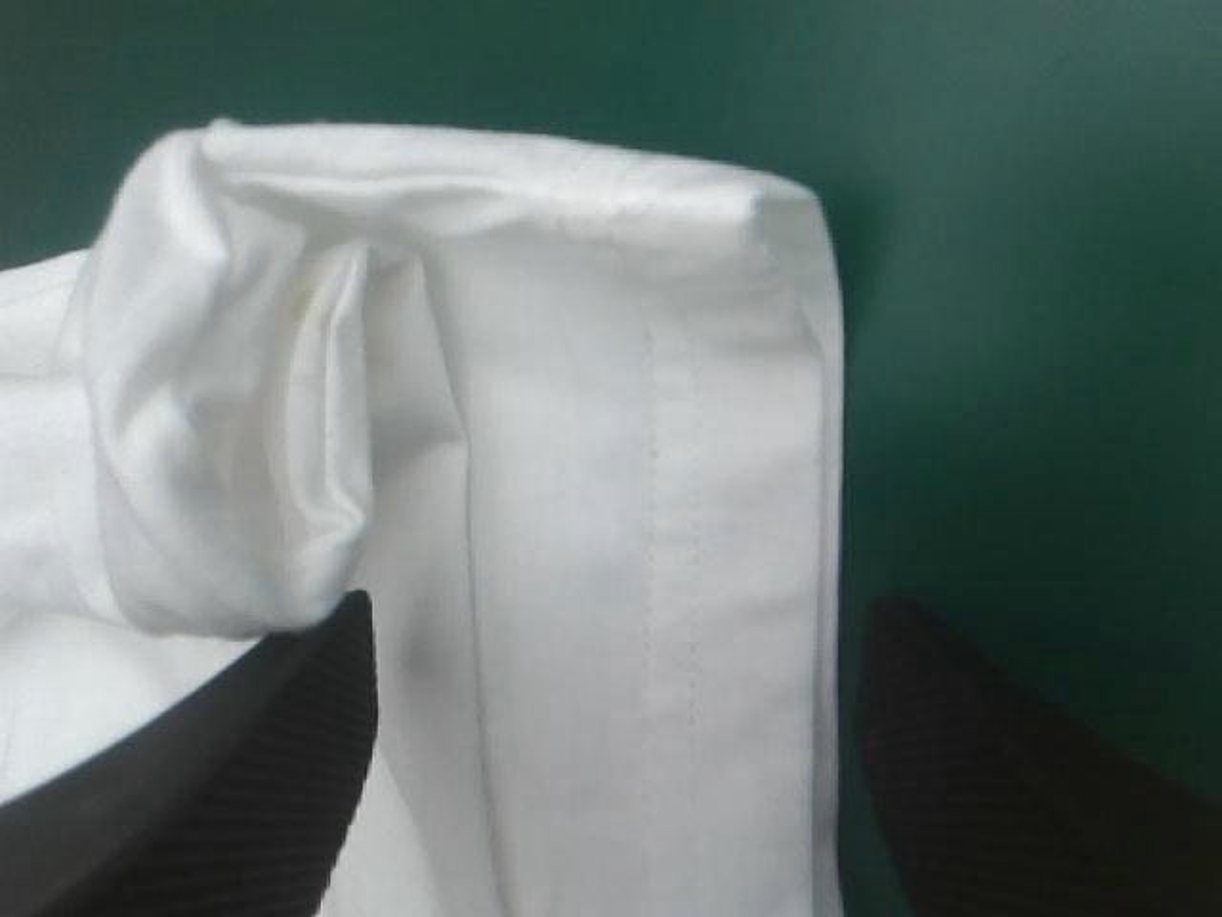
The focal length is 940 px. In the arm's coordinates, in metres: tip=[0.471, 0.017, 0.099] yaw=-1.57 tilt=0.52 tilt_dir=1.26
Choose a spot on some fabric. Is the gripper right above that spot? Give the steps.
Fabric: at (506, 383)
Going straight down, the gripper lands at: (665, 624)
Error right in the image ≈ -0.026 m
Error up in the image ≈ 0.032 m
Image right, in the arm's axes = (cos(yaw), sin(yaw)) = (cos(-1.57), sin(-1.57)) = (0.001, -1.000)
Image up, in the arm's axes = (-sin(yaw), cos(yaw)) = (1.000, 0.001)
Move = error right * image right + error up * image up = -0.026 * (0.001, -1.000) + 0.032 * (1.000, 0.001) = (0.032, 0.026) m
Target = tip + move = (0.471, 0.017) + (0.032, 0.026) = (0.503, 0.043) m
Length of the move = sqrt(0.032^2 + 0.026^2) = 0.041 m
Lined up (within 0.02 m)? 0.041 >= 0.02, so no
